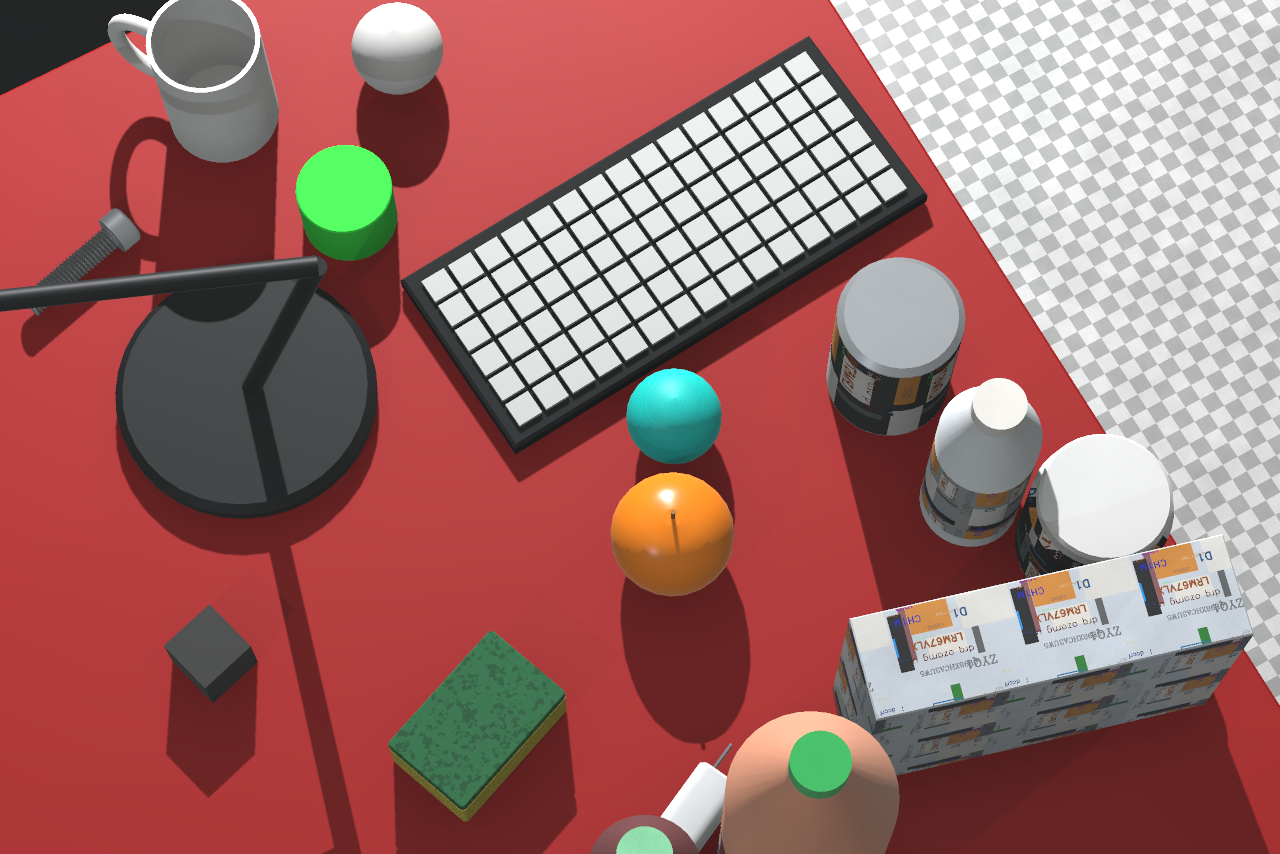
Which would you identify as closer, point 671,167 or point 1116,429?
point 671,167

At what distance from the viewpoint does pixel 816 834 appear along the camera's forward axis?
152.5 cm

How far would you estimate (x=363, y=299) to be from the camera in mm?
1903

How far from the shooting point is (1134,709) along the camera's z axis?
1785 millimetres

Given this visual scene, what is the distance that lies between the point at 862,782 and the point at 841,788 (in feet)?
0.099

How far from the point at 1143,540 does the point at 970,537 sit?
120mm

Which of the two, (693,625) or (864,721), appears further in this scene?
(693,625)

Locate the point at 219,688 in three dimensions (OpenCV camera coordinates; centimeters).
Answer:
(-24.5, 15.2, 180.8)

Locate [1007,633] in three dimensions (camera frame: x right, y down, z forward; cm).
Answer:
(19.8, 11.1, 167.1)

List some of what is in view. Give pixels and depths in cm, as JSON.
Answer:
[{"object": "sponge", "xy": [478, 726], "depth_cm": 177.5}]

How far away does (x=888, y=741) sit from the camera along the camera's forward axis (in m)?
1.712

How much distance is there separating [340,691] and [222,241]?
0.297 meters

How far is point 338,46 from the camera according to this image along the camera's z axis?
77.12 inches

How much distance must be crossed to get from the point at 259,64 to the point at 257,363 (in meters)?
0.182

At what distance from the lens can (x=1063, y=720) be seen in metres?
1.768

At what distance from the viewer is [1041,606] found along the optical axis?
5.500ft

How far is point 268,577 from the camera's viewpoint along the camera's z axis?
184.5cm

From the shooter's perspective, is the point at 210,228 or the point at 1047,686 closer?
the point at 1047,686
